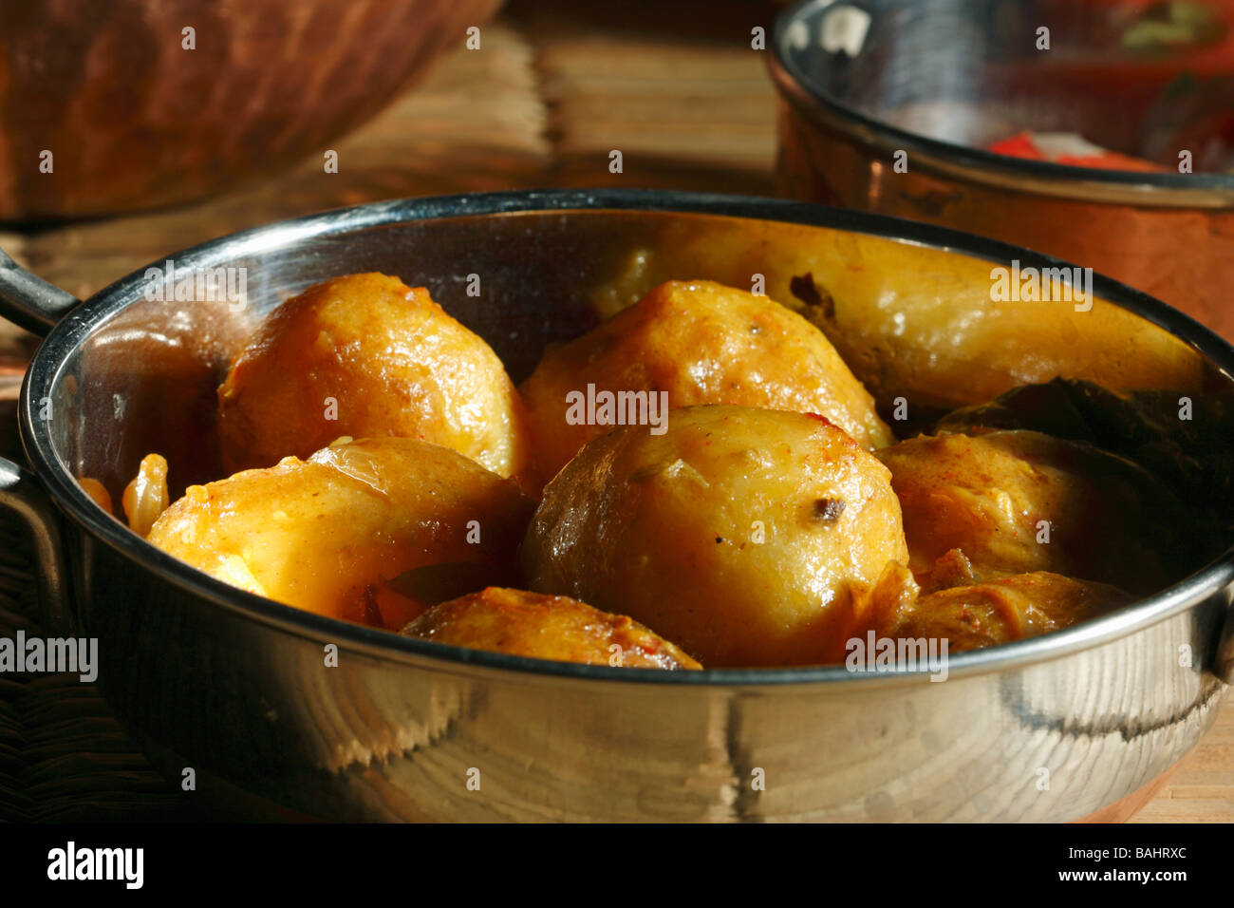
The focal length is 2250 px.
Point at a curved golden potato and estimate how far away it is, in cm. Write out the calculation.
Position in the image: (723, 535)
Edges: (534, 520), (905, 546)
Size in the image = sqrt((905 - 534)^2 + (546 - 520)^2) = 372 px
Real size ≈ 4.2 cm
Distance from the camera = focal length * real size / size in the image = 2250 * 4.2 / 372 = 25.4 cm
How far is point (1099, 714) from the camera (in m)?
0.24
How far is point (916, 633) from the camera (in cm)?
25.3
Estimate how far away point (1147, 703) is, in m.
0.24
